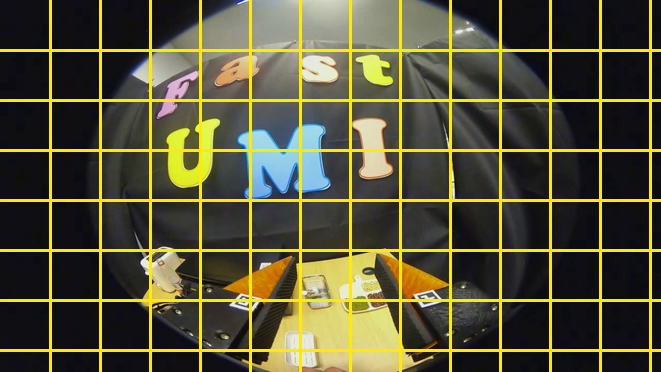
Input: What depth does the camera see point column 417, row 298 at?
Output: 2.4 inches
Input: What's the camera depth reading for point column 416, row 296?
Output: 2.5 inches
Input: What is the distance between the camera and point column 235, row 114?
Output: 20.7 inches
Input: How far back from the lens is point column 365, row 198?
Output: 26.1 inches
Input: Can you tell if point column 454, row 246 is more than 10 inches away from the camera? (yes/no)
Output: Yes
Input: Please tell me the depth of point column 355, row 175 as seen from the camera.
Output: 25.5 inches
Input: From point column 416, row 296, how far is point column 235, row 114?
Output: 29.9 inches
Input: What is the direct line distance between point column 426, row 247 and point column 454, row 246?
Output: 6.6 inches
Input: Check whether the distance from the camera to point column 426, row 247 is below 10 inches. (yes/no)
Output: No
